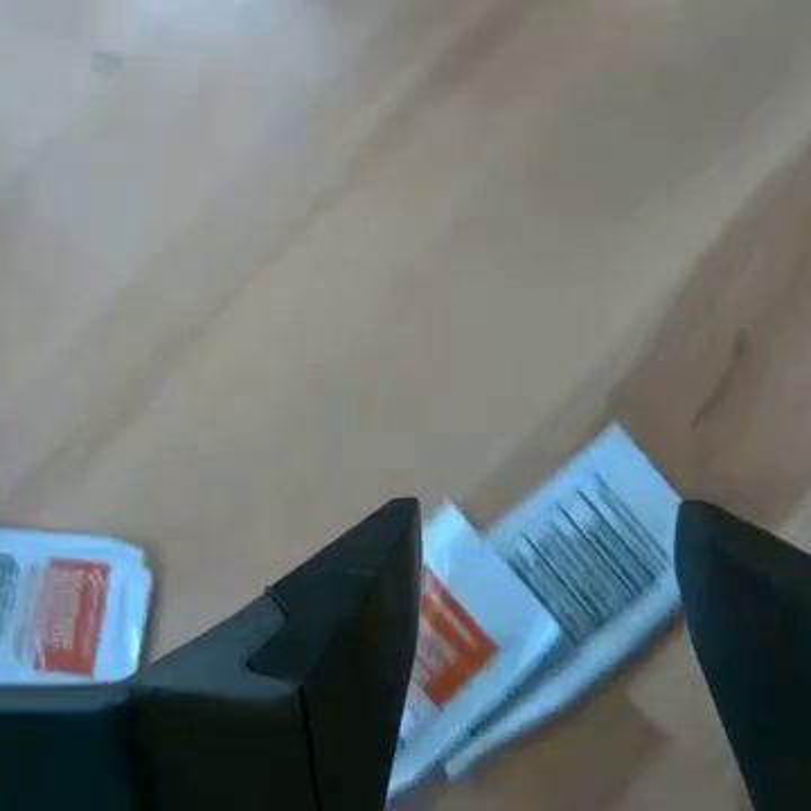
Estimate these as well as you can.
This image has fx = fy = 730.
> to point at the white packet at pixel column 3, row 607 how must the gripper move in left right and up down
11.2 centimeters to the left, 3.4 centimeters down.
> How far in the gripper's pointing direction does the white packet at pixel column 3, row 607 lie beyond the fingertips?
3.0 centimeters.
